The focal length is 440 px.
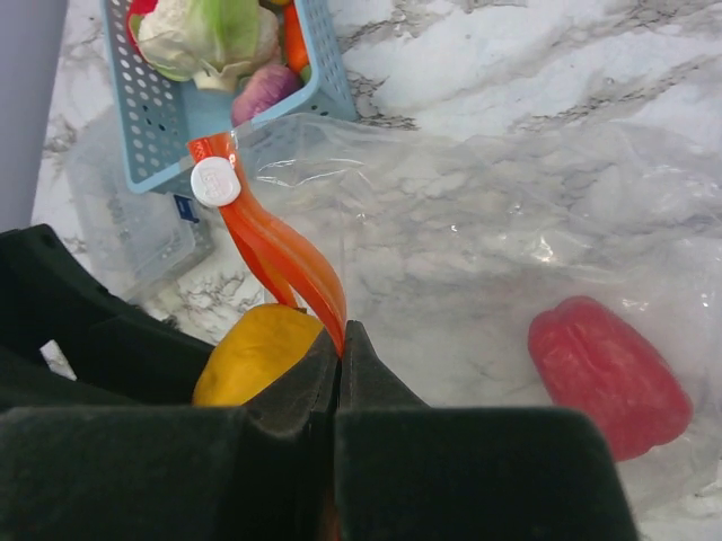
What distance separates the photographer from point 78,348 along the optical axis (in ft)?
0.63

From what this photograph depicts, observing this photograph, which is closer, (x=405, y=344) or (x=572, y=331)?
(x=572, y=331)

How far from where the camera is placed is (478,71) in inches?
13.76

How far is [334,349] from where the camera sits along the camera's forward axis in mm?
116

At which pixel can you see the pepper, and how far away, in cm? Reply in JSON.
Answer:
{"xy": [609, 373], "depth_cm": 23.6}

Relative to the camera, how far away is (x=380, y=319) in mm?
370

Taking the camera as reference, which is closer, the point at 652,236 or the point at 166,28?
the point at 652,236

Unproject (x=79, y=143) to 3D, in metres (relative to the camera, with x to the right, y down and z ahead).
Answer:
(-0.365, -0.166, 0.561)

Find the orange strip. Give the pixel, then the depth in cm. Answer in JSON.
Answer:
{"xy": [283, 253], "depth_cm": 11.8}

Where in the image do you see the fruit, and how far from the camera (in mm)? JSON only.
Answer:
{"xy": [253, 354], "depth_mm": 161}

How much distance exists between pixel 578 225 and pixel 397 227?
13.6 centimetres

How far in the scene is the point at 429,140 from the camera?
0.36 meters

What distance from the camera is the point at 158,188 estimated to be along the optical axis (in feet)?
1.30

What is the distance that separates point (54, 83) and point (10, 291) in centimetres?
64.3

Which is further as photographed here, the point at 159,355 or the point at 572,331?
the point at 572,331

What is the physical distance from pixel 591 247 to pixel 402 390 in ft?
0.88

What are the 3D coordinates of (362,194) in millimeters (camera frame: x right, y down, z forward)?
(-1, -68, 386)

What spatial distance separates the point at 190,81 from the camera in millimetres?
479

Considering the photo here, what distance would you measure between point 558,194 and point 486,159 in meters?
0.06

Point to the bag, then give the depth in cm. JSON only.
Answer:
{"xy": [473, 224], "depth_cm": 34.3}

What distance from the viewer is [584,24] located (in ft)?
1.04
